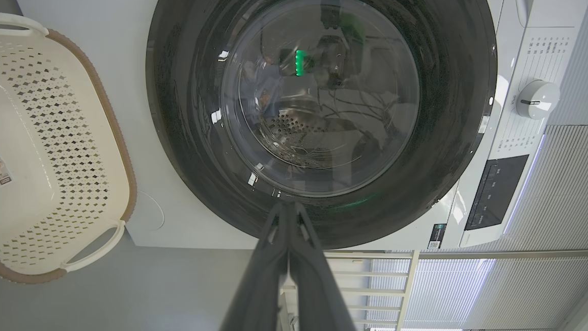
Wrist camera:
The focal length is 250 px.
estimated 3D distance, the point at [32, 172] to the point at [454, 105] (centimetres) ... 60.6
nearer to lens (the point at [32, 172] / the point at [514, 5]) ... point at [514, 5]
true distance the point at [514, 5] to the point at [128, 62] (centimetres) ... 48.9
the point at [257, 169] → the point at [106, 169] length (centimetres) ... 24.5
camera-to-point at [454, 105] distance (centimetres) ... 29.6
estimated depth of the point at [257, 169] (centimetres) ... 39.6
